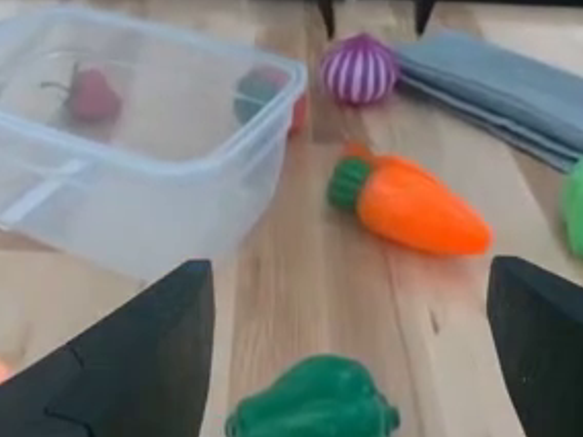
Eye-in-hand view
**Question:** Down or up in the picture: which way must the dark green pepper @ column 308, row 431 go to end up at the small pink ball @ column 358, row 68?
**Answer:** up

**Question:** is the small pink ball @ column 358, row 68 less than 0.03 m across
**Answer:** no

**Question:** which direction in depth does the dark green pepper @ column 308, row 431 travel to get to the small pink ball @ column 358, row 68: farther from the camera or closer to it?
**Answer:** farther

